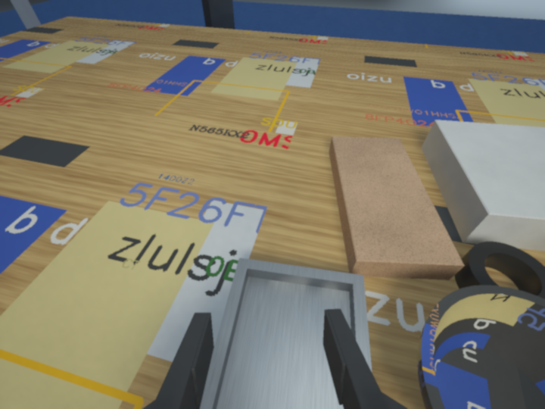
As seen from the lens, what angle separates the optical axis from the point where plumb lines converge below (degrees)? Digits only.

43

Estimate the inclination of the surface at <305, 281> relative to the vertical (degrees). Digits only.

2

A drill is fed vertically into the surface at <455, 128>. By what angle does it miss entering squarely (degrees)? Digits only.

0

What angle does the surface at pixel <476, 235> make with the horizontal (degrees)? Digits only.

90

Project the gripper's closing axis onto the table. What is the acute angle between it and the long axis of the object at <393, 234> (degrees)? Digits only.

86

